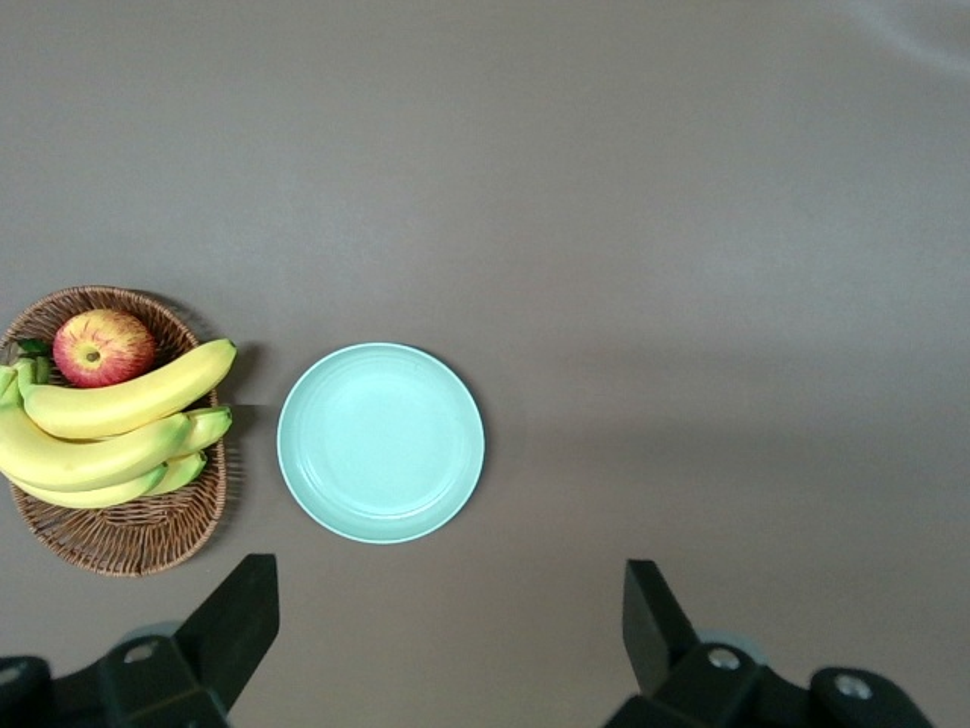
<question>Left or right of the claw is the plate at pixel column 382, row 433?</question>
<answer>Left, I think.</answer>
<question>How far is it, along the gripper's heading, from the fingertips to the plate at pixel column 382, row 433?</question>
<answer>Estimated 16.4 in.</answer>
